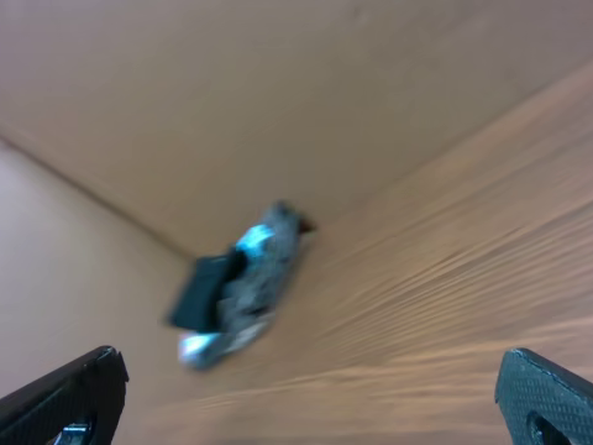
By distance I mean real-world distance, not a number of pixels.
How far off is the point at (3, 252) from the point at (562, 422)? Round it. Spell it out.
forty-four inches
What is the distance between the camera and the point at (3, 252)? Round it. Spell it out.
thirty-six inches
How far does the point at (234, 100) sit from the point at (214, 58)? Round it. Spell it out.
three inches
